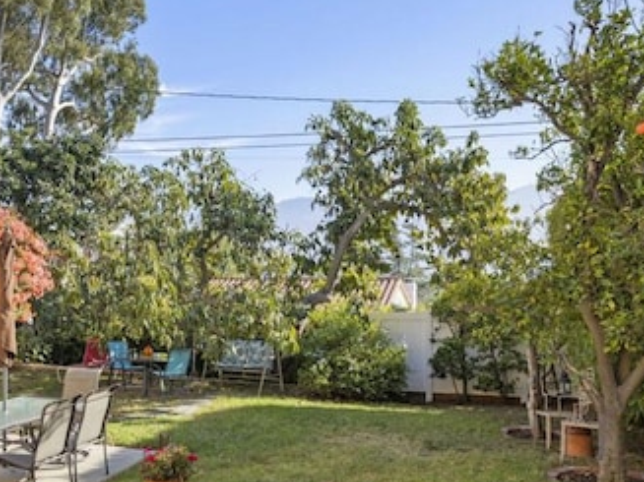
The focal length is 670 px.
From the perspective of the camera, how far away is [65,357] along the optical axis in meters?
15.6

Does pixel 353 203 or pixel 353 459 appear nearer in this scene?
pixel 353 459

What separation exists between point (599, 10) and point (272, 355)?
865cm

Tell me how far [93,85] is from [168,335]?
1464cm

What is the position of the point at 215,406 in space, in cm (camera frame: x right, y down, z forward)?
(-184, 286, 1128)

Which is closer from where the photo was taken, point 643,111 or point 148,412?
point 643,111

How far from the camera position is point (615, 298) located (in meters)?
6.50

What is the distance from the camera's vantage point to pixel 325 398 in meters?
12.9

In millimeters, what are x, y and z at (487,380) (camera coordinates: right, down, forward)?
(2876, 2518, 12567)

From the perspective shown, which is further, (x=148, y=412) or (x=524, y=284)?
(x=148, y=412)

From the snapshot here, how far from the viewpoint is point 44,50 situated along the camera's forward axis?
21593 millimetres

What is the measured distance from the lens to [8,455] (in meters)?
6.18

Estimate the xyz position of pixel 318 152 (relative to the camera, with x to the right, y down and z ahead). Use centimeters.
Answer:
(-15, -194, 1504)

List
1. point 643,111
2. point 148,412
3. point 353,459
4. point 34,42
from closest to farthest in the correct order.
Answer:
point 643,111 < point 353,459 < point 148,412 < point 34,42

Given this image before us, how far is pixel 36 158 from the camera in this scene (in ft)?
57.7

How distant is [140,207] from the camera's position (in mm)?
12572

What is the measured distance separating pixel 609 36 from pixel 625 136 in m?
0.93

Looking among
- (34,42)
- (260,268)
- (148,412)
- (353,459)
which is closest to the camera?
(353,459)

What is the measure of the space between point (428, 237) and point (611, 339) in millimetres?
8057

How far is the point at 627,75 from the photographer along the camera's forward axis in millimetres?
6589

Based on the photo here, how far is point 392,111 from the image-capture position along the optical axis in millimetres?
14751

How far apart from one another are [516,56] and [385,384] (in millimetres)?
7471

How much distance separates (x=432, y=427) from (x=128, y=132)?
17752 mm
